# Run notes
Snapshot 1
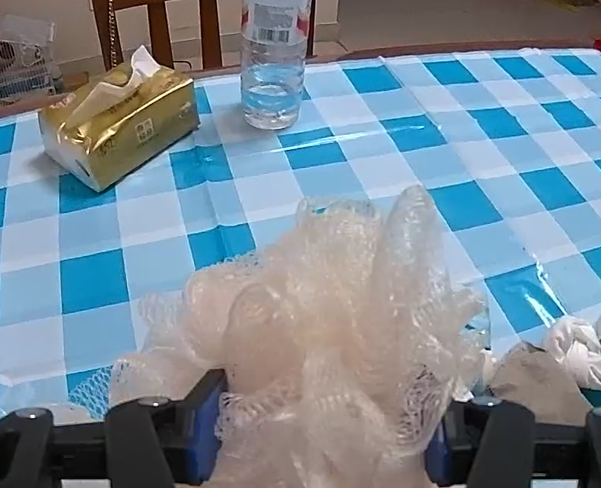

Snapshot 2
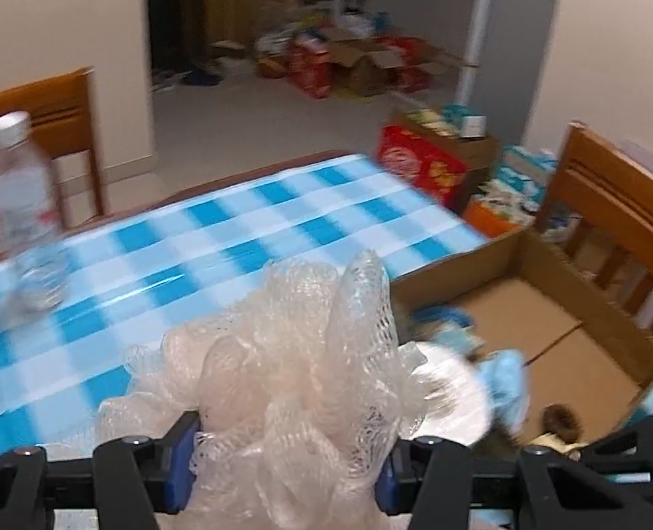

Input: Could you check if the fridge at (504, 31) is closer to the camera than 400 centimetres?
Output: Yes.
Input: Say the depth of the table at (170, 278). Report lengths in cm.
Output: About 55.2 centimetres.
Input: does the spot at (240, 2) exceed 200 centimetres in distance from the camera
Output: Yes.
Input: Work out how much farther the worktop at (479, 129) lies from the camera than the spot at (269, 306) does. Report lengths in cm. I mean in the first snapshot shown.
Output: About 45.0 centimetres.
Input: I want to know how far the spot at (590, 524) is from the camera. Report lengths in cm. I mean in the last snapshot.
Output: About 6.2 centimetres.
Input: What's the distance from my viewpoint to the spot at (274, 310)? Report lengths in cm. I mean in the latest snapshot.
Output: About 14.3 centimetres.
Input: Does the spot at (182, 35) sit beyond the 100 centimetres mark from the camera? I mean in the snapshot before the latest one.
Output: Yes.
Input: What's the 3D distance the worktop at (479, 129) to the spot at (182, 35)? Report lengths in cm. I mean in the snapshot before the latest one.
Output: About 174.2 centimetres.
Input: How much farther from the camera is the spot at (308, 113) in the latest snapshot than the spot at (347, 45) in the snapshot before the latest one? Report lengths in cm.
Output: 69.0 centimetres.
